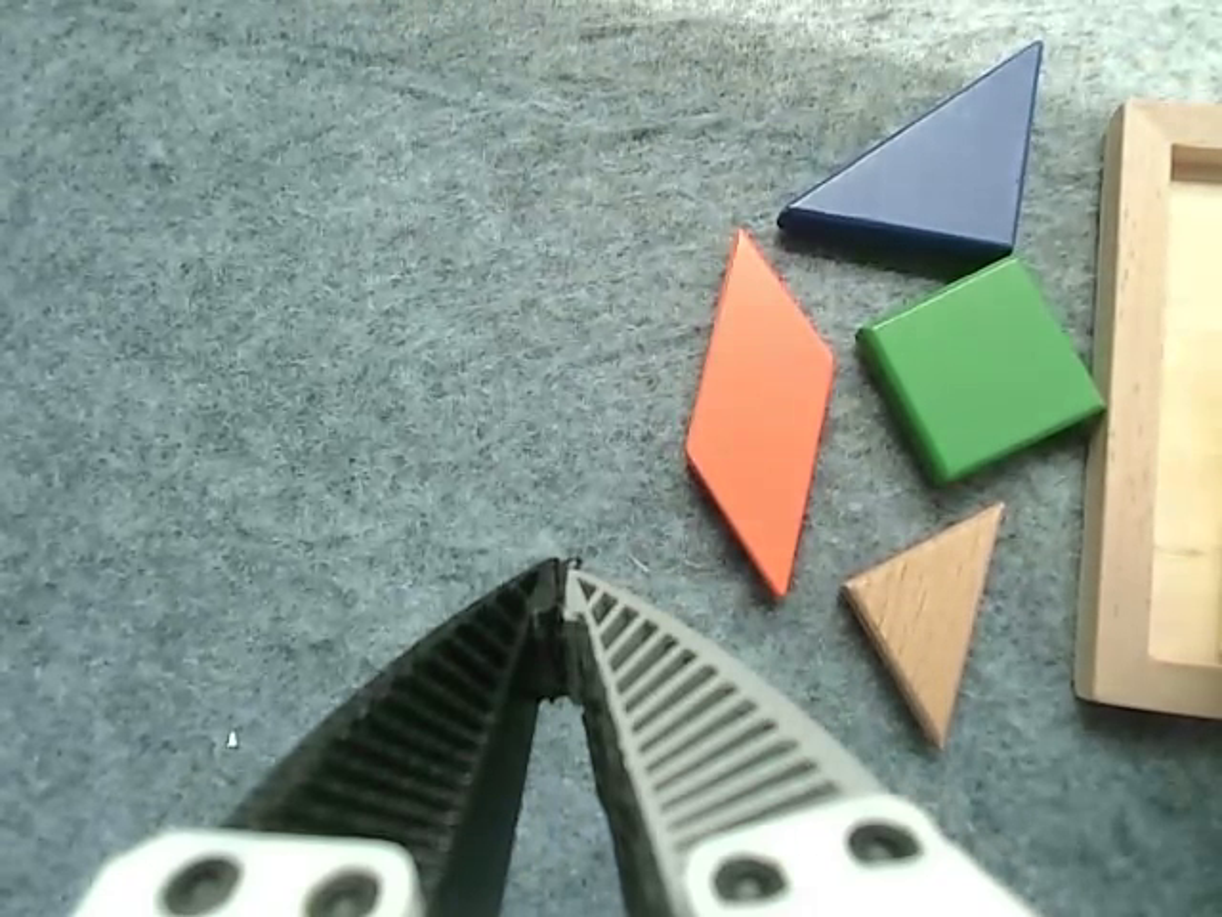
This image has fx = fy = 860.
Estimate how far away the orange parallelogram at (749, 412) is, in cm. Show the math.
Physical span ≈ 2.5 cm
Opposite edges: (696, 401), (821, 427)
Apparent span = √((821 − 696)² + (427 − 401)²) = 128 px
Distance from the camera = focal length × physical span / apparent span = 860 × 2.5 / 128 = 16.8 cm
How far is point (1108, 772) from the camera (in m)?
0.165
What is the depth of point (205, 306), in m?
0.194
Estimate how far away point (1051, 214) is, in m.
0.183
